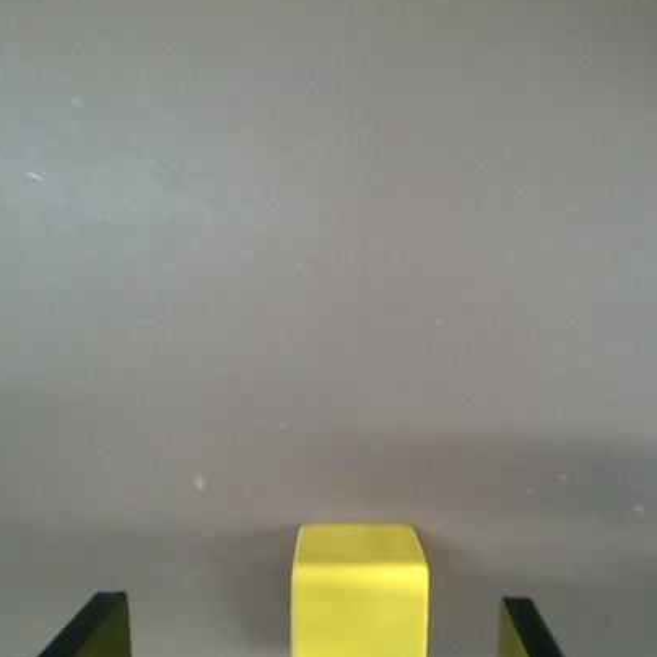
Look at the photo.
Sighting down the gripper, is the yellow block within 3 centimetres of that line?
yep
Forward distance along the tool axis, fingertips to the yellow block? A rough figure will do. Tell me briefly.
About 6 centimetres.
